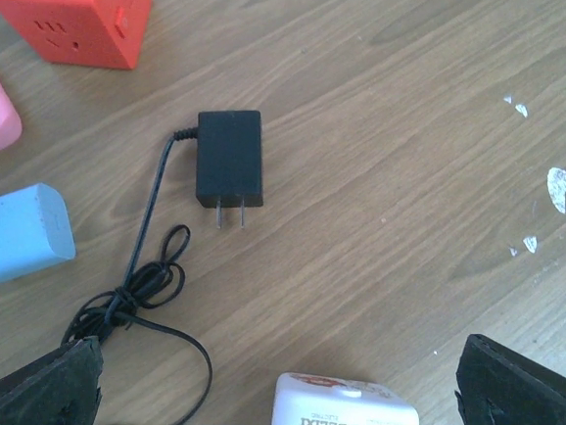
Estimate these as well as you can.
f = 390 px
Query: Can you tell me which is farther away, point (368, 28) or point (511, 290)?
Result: point (368, 28)
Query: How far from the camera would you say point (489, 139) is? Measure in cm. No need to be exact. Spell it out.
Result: twenty-three centimetres
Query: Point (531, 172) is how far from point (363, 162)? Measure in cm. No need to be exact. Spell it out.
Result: ten centimetres
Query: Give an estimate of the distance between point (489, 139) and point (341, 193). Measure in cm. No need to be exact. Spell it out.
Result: ten centimetres
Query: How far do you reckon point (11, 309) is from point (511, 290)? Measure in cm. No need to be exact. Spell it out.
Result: twenty-eight centimetres
